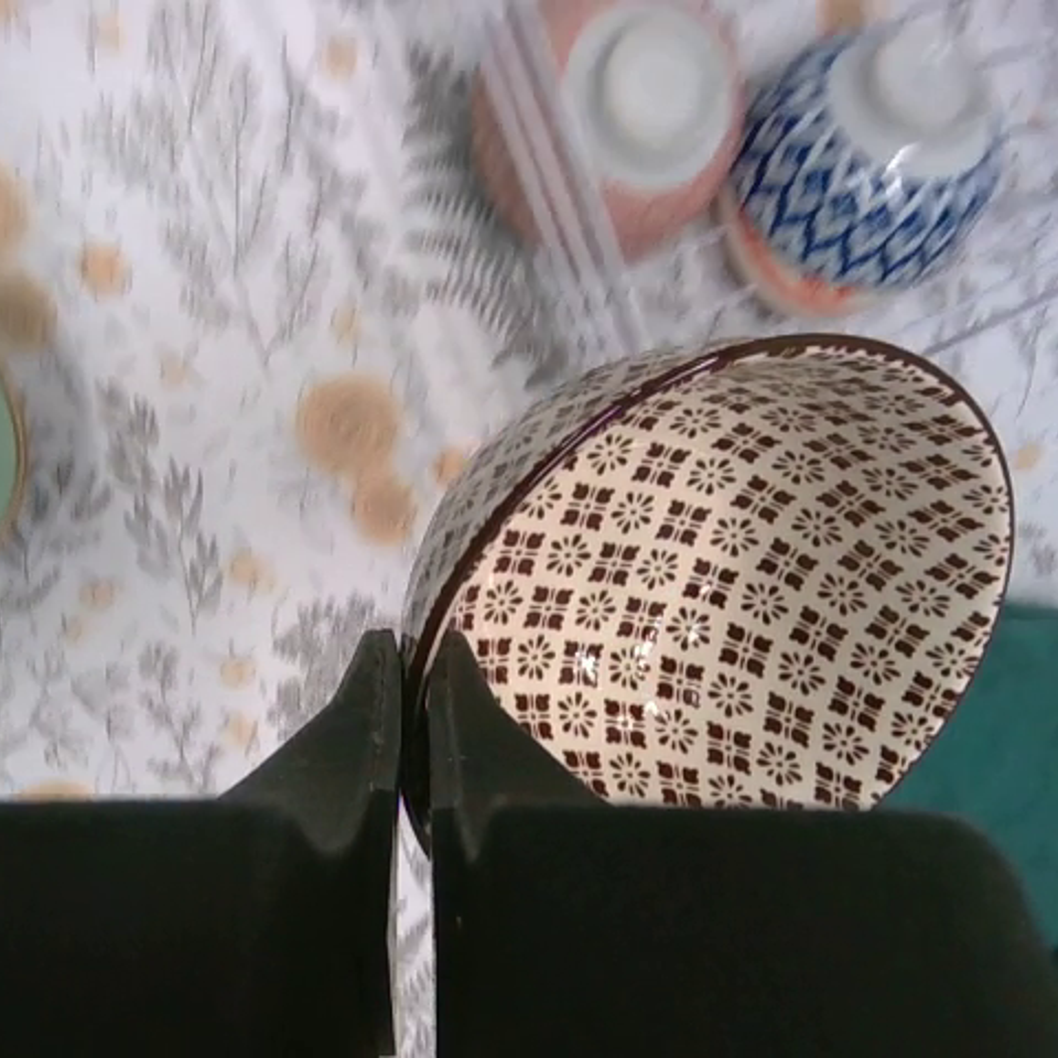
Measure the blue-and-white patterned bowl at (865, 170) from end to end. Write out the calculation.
Physical size ≈ 10.2 cm
Edge pixels: (785, 70), (959, 245)
Size in pixels = sqrt((959 - 785)^2 + (245 - 70)^2) = 247 px
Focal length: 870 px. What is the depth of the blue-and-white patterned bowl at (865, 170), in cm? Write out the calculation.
Distance from the camera = focal length * physical size / size in pixels = 870 * 10.2 / 247 = 35.9 cm
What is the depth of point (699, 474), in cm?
17.6
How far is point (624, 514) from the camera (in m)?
0.180
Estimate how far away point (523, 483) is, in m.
0.117
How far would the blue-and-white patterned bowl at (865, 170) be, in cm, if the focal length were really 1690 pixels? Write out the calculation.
Distance from the camera = focal length * physical size / size in pixels = 1690 * 10.2 / 247 = 69.8 cm
